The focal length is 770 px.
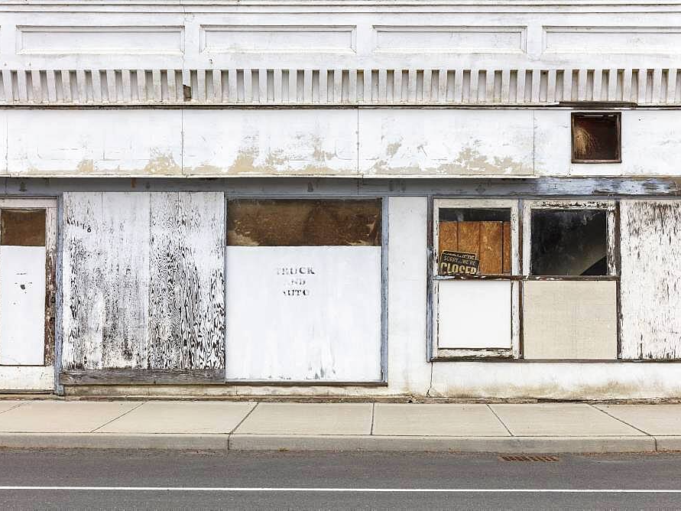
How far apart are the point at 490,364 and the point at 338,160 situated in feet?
11.8

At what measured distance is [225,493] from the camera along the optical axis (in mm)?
6675

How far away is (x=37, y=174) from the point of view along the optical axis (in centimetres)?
1092

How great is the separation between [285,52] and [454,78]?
2.43 meters

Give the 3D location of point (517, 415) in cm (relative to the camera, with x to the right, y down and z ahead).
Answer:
(229, 207, 992)

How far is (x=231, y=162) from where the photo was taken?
10.9 metres

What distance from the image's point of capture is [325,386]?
36.3 feet

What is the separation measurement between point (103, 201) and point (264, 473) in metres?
5.40

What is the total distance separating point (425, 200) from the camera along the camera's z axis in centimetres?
1106

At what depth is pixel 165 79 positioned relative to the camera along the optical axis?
11.0 meters

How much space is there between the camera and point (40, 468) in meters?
7.70

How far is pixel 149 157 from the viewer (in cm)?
1095

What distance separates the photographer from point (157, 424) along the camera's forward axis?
9.28 meters

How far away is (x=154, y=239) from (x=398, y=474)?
17.9 feet

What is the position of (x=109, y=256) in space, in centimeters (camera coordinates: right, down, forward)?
(-331, 2, 1115)

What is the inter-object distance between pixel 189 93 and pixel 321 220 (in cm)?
260

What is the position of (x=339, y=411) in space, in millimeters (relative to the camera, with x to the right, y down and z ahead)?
(-9, 2050, 10127)

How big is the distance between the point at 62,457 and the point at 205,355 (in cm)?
311
